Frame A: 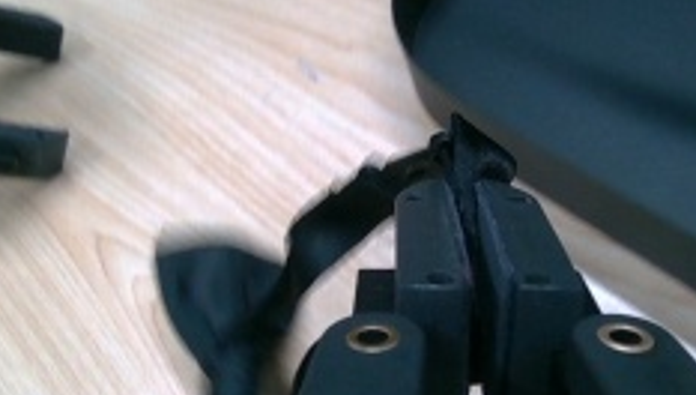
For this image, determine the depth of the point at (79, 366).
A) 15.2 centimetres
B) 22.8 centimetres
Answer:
B
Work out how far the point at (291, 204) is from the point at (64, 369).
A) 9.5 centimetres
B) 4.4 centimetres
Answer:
A
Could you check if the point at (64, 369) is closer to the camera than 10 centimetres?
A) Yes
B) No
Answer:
B
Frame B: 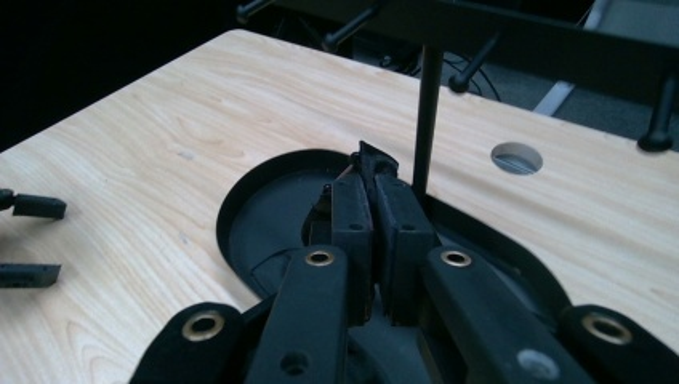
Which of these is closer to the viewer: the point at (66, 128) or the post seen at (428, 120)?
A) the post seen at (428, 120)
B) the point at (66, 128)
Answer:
A
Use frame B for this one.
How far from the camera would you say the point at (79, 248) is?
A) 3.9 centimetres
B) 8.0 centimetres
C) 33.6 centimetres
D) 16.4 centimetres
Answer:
C
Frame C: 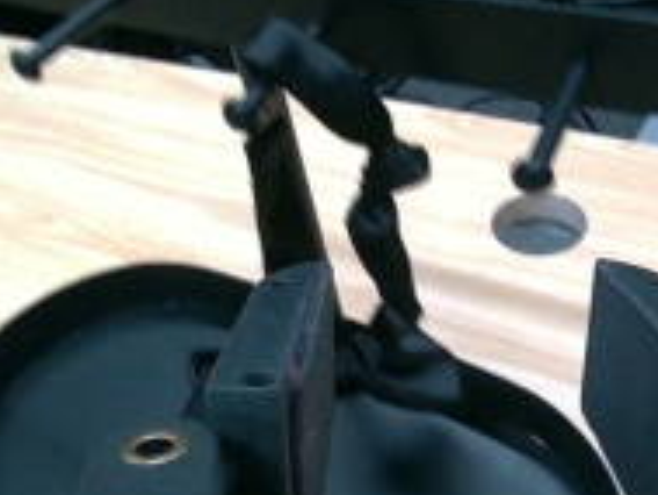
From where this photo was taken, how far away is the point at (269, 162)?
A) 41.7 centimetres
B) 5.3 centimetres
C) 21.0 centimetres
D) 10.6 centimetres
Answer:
C
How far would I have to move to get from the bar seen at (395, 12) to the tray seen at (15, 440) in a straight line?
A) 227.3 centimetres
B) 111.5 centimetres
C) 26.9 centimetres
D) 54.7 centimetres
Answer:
C
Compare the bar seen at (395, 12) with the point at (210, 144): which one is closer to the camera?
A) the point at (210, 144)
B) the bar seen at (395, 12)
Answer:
B
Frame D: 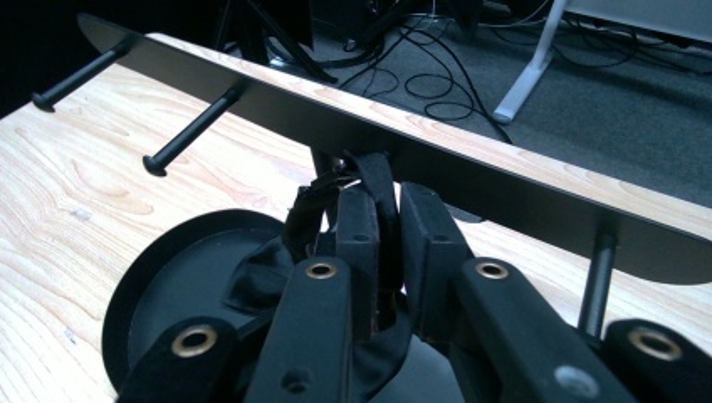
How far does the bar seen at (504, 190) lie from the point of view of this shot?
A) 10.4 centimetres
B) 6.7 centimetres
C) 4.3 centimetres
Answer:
A
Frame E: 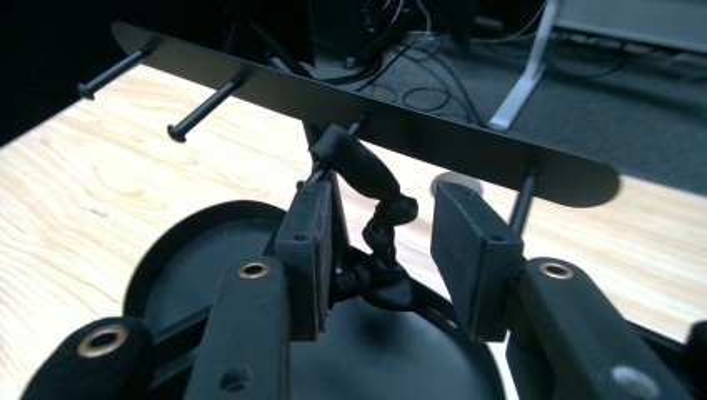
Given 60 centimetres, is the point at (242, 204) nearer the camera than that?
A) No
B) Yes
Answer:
B
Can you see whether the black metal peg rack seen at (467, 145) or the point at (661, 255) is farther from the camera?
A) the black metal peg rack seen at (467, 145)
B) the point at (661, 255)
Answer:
B
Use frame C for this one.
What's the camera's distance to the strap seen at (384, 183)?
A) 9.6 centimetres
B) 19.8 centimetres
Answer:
B
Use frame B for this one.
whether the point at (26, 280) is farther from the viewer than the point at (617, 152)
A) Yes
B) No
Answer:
B
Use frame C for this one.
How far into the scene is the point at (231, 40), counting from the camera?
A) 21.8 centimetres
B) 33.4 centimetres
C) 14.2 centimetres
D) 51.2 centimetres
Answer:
A
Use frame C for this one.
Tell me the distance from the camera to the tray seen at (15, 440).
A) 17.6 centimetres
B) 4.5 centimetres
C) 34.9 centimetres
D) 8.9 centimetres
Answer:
C
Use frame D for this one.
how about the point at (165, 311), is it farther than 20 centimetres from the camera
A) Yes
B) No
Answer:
A
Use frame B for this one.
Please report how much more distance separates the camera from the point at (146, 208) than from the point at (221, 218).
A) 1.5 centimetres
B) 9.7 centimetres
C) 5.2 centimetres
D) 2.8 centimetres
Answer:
C
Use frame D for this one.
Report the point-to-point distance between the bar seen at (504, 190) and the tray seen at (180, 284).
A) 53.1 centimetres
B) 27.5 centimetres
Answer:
B
